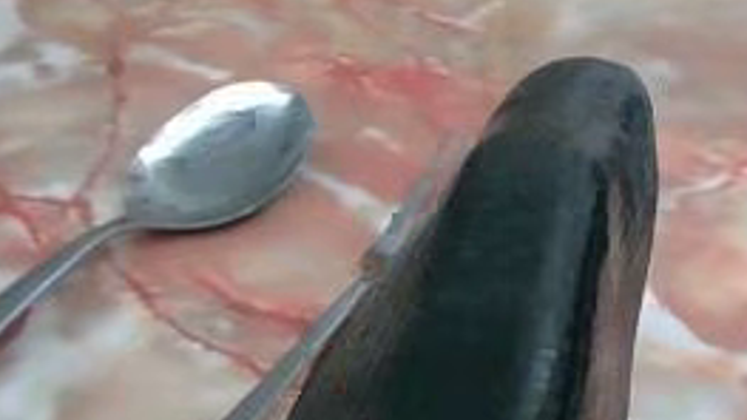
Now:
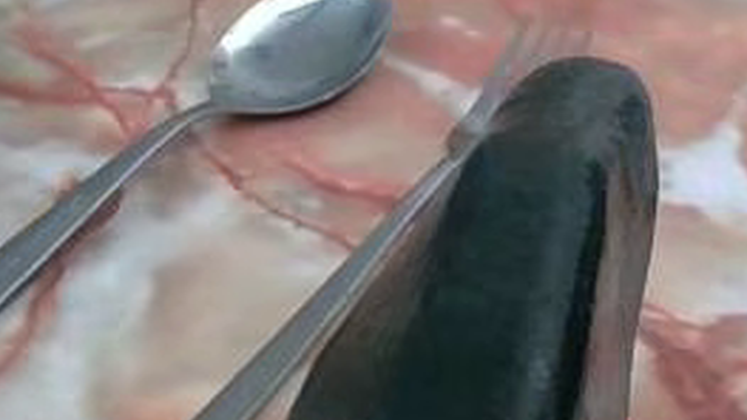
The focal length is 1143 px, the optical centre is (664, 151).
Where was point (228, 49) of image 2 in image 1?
[147, 161]
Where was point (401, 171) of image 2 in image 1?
[316, 293]
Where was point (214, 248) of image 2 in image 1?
[121, 372]
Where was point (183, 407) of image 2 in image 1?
out of view
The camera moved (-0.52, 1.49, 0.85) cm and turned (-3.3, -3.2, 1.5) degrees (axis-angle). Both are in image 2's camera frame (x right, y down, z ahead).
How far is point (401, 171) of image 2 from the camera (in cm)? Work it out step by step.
Same point in image 1: (316, 293)
Lens distortion: small
With the camera's turn undone = (316, 293) rotated by (3.3, 3.2, -1.5) degrees = (389, 233)
Shift in y = 233 − 171 = 62 px
Pixels from centre = 233 − 151 = 82 px
Depth = (focal length × move down − pixels from centre × move ahead) ÷ shift = (1143 × 1.49 − 82 × 0.85) ÷ 62 = (1703.07 − 69.7) ÷ 62 = 1633.37 ÷ 62 = 26.3 cm
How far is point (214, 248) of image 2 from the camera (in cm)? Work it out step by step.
Same point in image 1: (121, 372)
Lens distortion: small
With the camera's turn undone = (121, 372) rotated by (3.3, 3.2, -1.5) degrees = (207, 313)
Shift in y = 313 − 248 = 65 px
Pixels from centre = 313 − 151 = 162 px
Depth = (focal length × move down − pixels from centre × move ahead) ÷ shift = (1143 × 1.49 − 162 × 0.85) ÷ 65 = (1703.07 − 137.7) ÷ 65 = 1565.37 ÷ 65 = 24.1 cm
